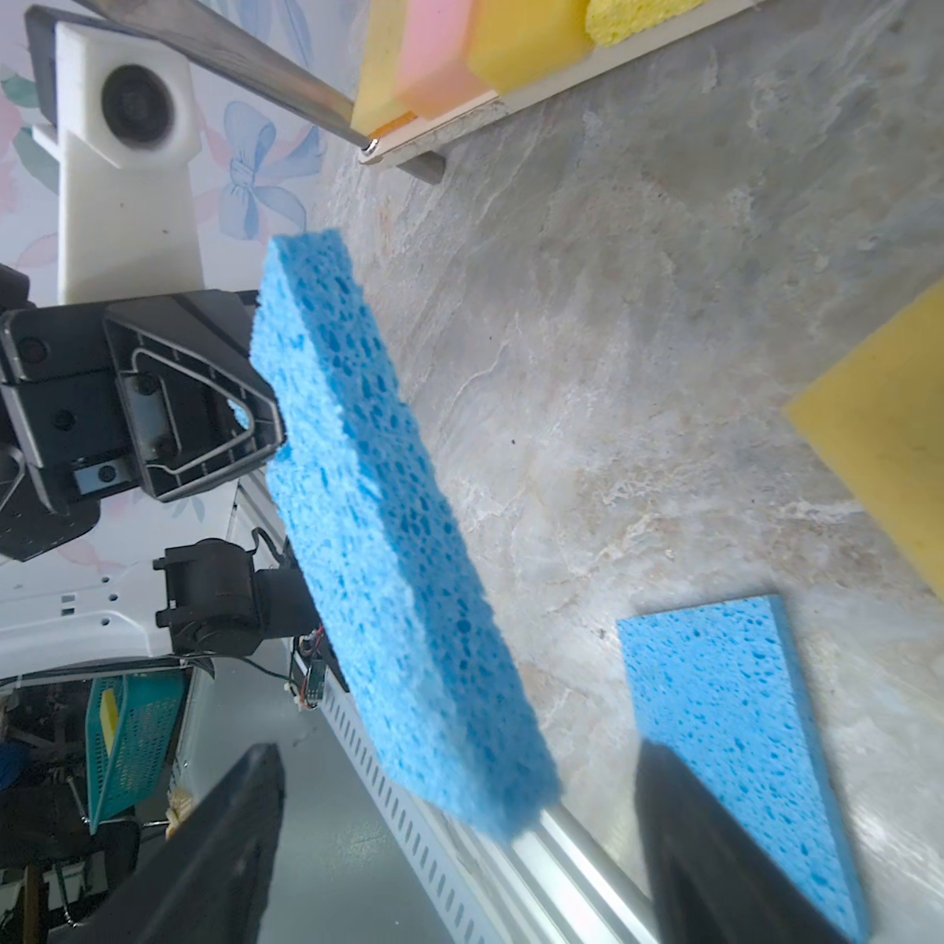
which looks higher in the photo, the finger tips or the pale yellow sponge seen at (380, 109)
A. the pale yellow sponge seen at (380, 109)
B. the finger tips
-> A. the pale yellow sponge seen at (380, 109)
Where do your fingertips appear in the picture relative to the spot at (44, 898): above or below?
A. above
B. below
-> A. above
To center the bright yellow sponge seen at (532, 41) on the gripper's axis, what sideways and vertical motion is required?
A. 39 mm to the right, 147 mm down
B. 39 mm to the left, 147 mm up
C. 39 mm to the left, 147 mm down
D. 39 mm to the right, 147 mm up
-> D. 39 mm to the right, 147 mm up
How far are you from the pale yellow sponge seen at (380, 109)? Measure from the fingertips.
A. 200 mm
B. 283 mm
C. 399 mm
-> C. 399 mm
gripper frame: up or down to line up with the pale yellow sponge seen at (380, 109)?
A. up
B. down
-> A. up
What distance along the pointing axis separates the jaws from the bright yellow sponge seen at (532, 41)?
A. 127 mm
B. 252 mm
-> B. 252 mm
